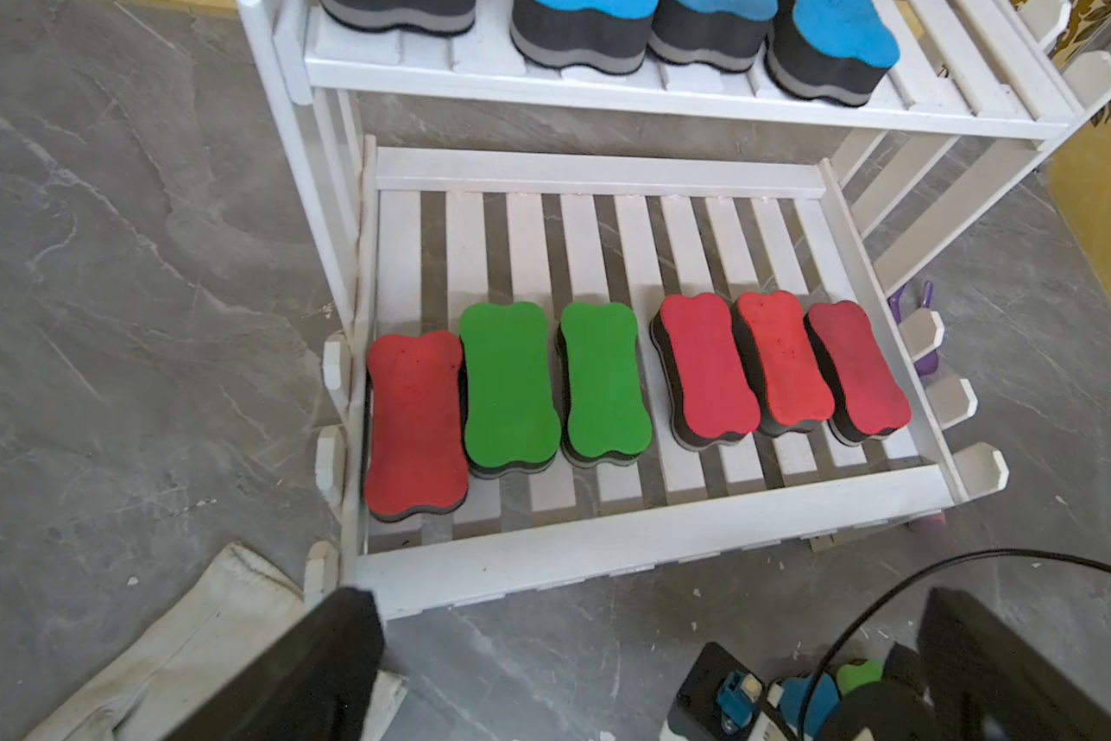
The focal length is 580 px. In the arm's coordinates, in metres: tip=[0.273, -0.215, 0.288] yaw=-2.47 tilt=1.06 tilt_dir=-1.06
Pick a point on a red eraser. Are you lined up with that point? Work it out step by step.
Red eraser: pixel (413, 419)
Spot straight below the gripper: (506, 667)
Error right in the picture ≈ -0.057 m
Error up in the picture ≈ 0.076 m
Picture right, in the arm's axes = (cos(yaw), sin(yaw)) = (cos(-2.47), sin(-2.47)) = (-0.783, -0.622)
Picture up, in the arm's axes = (-sin(yaw), cos(yaw)) = (0.622, -0.783)
Move = error right × picture right + error up × picture up = -0.057 × (-0.783, -0.622) + 0.076 × (0.622, -0.783) = (0.092, -0.024) m
Target = tip + move = (0.273, -0.215) + (0.092, -0.024) = (0.365, -0.239) m
Length of the move = √(0.092² + (-0.024)²) = 0.095 m
Lined up (within 0.02 m)? 0.095 ≥ 0.02, so no
